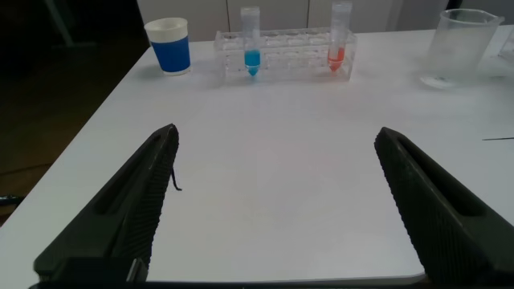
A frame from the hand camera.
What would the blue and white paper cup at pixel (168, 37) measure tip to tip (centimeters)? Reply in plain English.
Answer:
Taking its longest dimension, the blue and white paper cup at pixel (168, 37) measures about 10.5 centimetres.
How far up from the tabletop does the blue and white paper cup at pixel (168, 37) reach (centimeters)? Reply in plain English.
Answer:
The blue and white paper cup at pixel (168, 37) stands 9.0 centimetres high.
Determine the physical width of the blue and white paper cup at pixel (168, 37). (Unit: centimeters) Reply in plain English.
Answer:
For the blue and white paper cup at pixel (168, 37), the width is 6.3 centimetres.
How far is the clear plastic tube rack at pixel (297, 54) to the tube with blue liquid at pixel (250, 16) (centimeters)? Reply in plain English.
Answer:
As the crow flies, the clear plastic tube rack at pixel (297, 54) to the tube with blue liquid at pixel (250, 16) is 10.3 centimetres.
